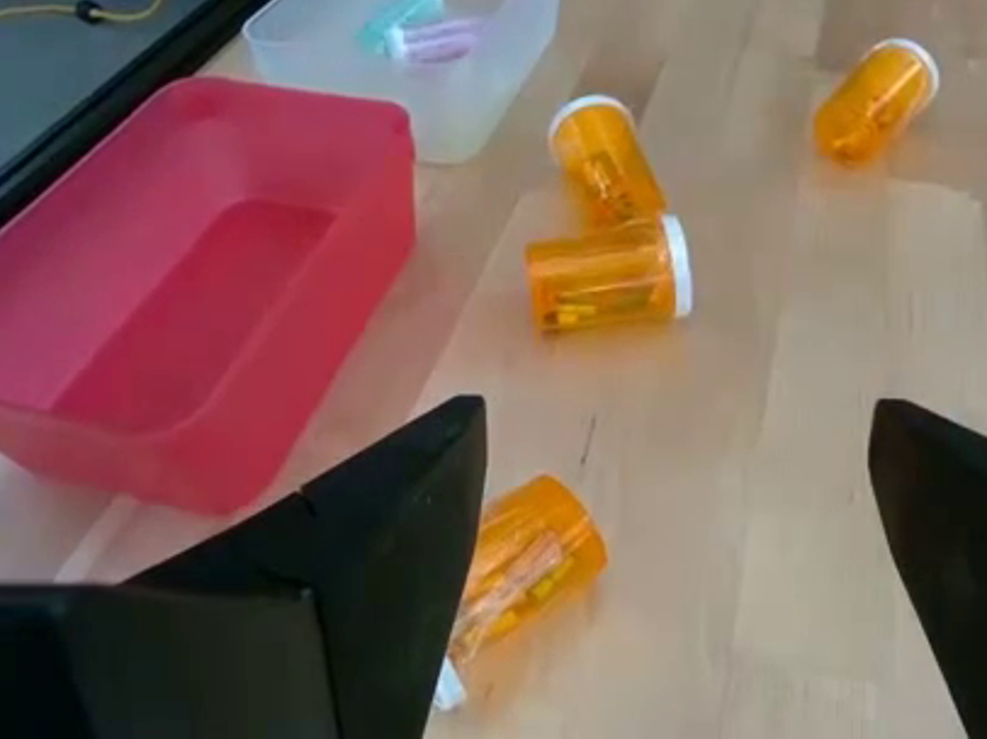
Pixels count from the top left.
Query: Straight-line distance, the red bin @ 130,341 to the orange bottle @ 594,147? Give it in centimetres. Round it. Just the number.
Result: 23
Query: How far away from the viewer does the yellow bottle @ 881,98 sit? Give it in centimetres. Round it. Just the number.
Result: 43
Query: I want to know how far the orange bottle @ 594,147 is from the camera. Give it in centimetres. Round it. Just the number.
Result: 40
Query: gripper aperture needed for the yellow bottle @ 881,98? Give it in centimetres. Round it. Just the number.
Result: 4
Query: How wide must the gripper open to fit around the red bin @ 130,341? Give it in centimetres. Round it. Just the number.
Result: 14
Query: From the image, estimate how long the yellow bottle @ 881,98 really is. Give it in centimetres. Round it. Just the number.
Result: 8
